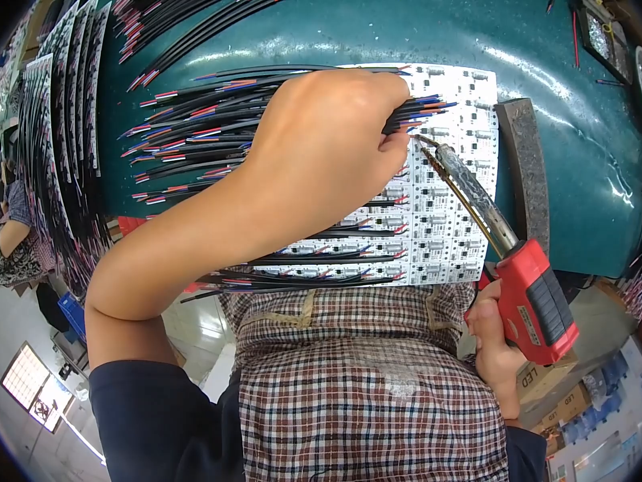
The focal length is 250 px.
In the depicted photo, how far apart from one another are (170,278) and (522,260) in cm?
21.2

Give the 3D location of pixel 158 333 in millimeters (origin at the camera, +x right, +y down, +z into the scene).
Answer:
(-156, 88, 187)

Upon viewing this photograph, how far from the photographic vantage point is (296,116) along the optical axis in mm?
107

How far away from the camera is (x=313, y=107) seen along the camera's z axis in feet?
0.334

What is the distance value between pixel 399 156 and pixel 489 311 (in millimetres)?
133

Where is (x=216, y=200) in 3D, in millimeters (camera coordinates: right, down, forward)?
(-58, -22, 127)

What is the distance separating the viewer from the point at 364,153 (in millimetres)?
109

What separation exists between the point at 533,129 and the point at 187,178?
0.324 metres

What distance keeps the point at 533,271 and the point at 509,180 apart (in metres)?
0.111

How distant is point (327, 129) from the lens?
0.333ft

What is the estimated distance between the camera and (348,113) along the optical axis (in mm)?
97

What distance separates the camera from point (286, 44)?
0.152 meters

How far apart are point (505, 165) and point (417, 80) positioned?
106 millimetres

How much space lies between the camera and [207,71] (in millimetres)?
167

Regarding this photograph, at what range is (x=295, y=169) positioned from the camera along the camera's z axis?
4.37 inches

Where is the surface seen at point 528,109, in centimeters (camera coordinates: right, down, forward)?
(16.5, -10.5, 12.3)

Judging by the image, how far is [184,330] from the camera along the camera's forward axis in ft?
5.710
